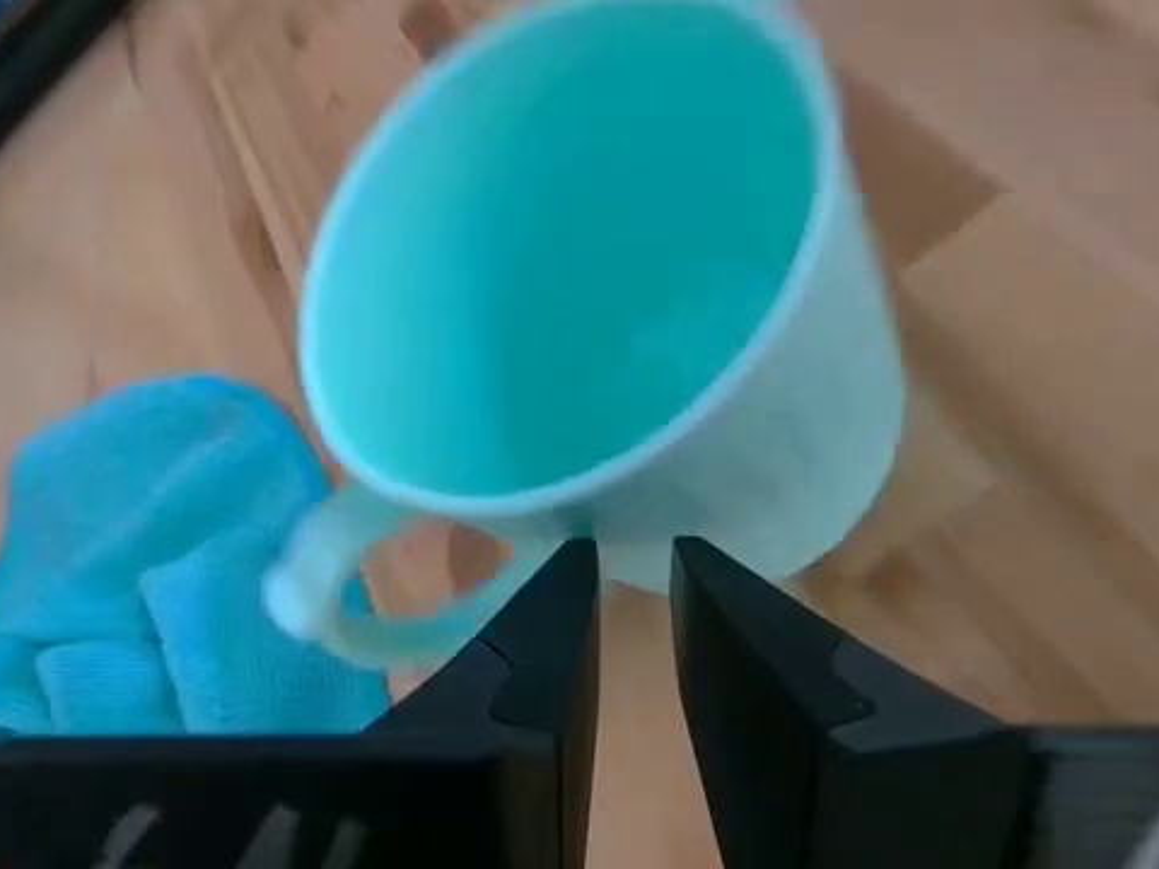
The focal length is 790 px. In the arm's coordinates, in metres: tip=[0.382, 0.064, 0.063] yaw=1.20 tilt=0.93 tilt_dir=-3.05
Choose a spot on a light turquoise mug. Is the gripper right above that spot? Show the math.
Light turquoise mug: at (604, 360)
Spot straight below the gripper: (641, 570)
Gap right in the picture ≈ -0.024 m
Gap up in the picture ≈ 0.061 m
Picture right, in the arm's axes = (cos(yaw), sin(yaw)) = (cos(1.20), sin(1.20)) = (0.362, 0.932)
Picture up, in the arm's axes = (-sin(yaw), cos(yaw)) = (-0.932, 0.362)
Move = gap right × picture right + gap up × picture up = -0.024 × (0.362, 0.932) + 0.061 × (-0.932, 0.362) = (-0.066, 0.000) m
Target = tip + move = (0.382, 0.064) + (-0.066, 0.000) = (0.316, 0.064) m
Distance to move = √((-0.066)² + 0.000²) = 0.066 m
Lined up (within 0.02 m)? 0.066 ≥ 0.02, so no
